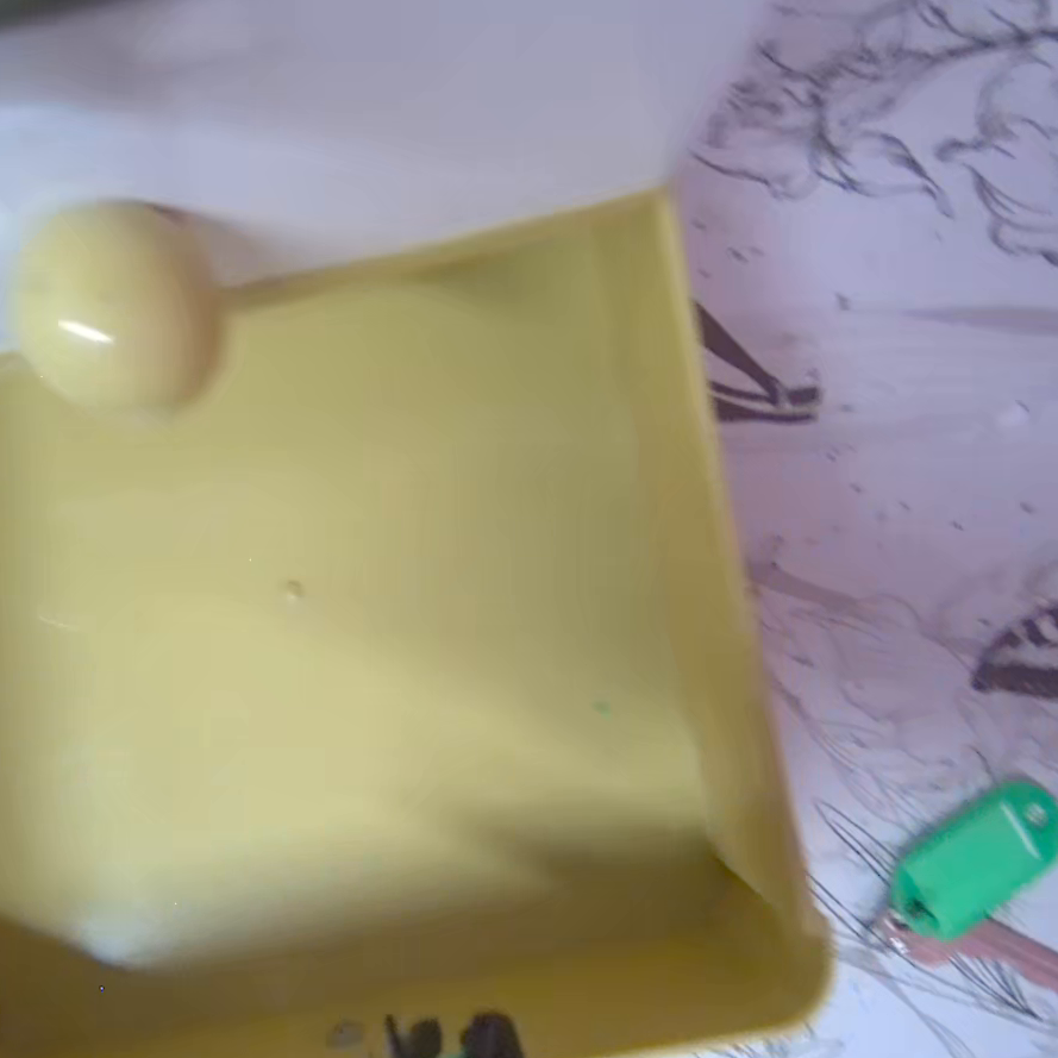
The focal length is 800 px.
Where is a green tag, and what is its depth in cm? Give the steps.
Location: (996, 844)
Opposite edges: (902, 917), (1054, 800)
Apparent span = sqrt((1054 - 902)^2 + (917 - 800)^2) = 192 px
Actual span ≈ 4.9 cm
Distance from the camera = focal length * actual span / apparent span = 800 * 4.9 / 192 = 20.4 cm
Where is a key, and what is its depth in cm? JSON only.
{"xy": [989, 943], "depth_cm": 20.4}
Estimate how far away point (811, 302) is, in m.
0.22
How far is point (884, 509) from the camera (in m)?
0.21
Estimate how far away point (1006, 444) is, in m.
0.21
